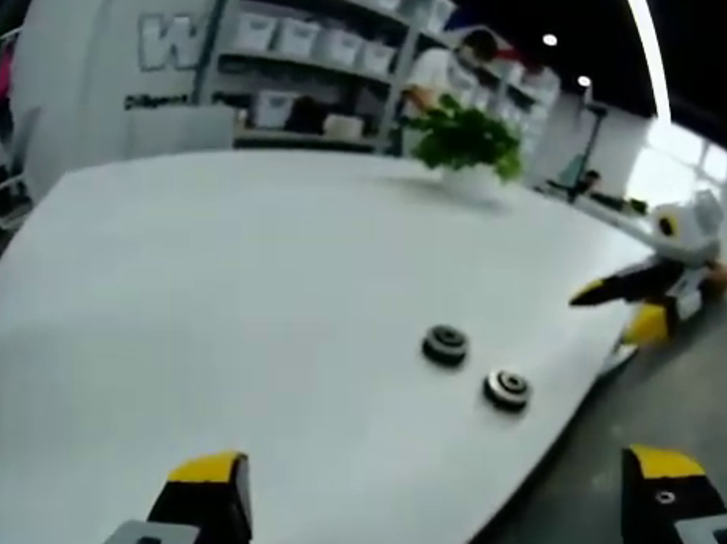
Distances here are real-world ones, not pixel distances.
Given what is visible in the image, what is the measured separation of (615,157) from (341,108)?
3.95 m

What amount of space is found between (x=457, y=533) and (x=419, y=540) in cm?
2.4

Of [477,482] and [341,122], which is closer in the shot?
[477,482]

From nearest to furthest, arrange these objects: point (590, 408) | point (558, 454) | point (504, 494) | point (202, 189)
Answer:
point (504, 494) → point (558, 454) → point (590, 408) → point (202, 189)

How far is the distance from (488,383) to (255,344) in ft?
0.66

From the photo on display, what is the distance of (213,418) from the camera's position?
199 millimetres

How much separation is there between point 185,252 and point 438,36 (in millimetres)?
2793

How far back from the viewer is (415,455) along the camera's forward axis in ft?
0.65

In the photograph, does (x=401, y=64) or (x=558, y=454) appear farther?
(x=401, y=64)

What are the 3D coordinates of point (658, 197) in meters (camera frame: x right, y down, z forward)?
(3.998, -1.184, 3.180)

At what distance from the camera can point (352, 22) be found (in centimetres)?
224.2

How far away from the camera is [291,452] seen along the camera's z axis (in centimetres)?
18.9

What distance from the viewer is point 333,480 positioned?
17.5 cm

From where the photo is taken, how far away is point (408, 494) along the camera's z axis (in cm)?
17.1

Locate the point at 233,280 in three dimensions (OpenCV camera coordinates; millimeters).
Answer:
(-147, 7, 355)

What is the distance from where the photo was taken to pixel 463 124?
2.730 feet

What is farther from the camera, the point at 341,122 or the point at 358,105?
the point at 358,105

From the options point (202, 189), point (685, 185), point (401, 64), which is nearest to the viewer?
point (202, 189)

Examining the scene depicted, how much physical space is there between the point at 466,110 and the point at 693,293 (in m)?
0.87

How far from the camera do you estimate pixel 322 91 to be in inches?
103.58

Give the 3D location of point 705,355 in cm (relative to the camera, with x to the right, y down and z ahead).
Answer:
(30.4, 7.0, 17.1)

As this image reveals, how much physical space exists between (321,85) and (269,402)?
116.21 inches

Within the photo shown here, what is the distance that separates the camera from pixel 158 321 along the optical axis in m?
0.27
